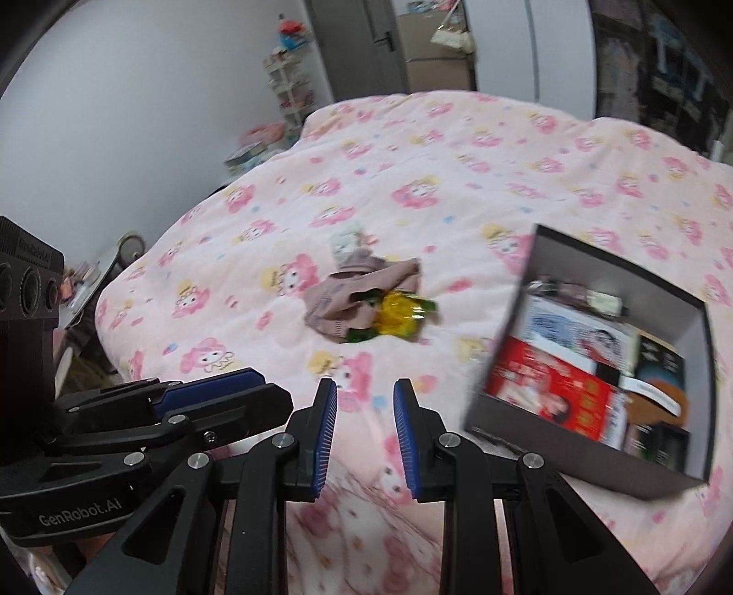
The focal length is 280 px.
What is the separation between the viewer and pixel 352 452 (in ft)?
0.869

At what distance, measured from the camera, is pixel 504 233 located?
0.401 metres

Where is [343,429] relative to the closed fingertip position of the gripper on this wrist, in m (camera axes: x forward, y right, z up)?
(0.152, -0.021, -0.086)

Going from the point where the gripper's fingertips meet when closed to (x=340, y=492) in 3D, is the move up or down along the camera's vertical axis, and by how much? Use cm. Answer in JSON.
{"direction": "down", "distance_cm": 9.2}

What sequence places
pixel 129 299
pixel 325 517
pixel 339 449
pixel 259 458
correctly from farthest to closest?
1. pixel 129 299
2. pixel 339 449
3. pixel 325 517
4. pixel 259 458

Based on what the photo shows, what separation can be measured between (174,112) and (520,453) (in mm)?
2346

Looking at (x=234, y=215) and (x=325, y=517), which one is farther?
(x=234, y=215)

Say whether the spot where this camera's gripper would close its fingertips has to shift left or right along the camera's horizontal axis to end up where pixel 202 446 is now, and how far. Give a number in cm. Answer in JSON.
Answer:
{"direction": "left", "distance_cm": 5.7}

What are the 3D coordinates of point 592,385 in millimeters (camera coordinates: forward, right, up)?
(207, 230, -73)

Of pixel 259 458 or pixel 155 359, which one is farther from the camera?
pixel 155 359

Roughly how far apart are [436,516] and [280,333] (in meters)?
0.307

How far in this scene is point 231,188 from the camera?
0.613 meters

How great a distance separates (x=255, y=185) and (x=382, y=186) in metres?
0.321

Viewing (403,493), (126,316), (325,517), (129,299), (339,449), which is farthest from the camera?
(129,299)

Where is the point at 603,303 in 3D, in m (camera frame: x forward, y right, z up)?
(0.263, 0.306, 0.012)

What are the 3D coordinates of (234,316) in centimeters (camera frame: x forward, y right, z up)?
(42.4, -20.8, -0.5)

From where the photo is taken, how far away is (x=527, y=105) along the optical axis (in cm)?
57.5

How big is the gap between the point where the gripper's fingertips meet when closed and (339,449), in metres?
0.175

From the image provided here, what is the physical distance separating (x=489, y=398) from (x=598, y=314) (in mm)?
231

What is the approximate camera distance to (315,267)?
44.7 cm

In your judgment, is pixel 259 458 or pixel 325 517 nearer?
pixel 259 458

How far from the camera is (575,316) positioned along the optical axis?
269mm

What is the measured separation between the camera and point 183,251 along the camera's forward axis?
0.539m

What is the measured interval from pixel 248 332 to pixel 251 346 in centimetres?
2.9

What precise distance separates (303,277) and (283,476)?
0.398 m

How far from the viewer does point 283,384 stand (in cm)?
33.4

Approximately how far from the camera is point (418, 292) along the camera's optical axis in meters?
0.381
